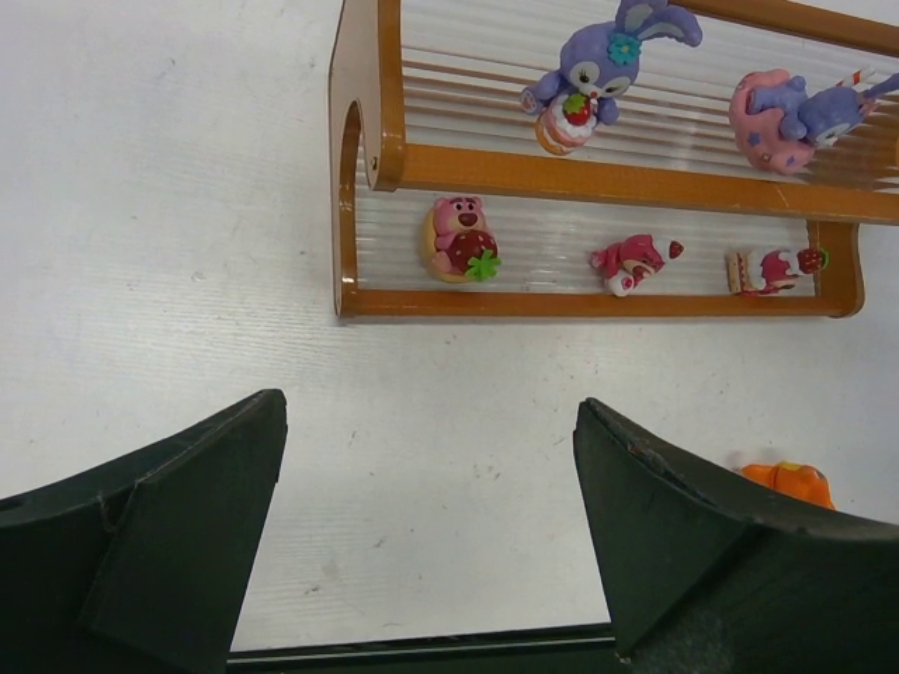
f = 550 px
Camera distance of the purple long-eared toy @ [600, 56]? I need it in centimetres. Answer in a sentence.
From the lens, the purple long-eared toy @ [600, 56] is about 23.8 centimetres away.
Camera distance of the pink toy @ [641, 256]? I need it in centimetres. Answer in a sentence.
From the lens, the pink toy @ [641, 256] is about 41.8 centimetres away.
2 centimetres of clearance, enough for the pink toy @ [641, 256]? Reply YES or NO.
NO
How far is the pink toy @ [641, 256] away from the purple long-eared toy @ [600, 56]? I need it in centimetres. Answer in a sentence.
A string stretched from the pink toy @ [641, 256] to the purple long-eared toy @ [600, 56] would measure 20.5 centimetres.
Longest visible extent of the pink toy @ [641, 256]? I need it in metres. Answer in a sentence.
Taking its longest dimension, the pink toy @ [641, 256] measures about 0.053 metres.
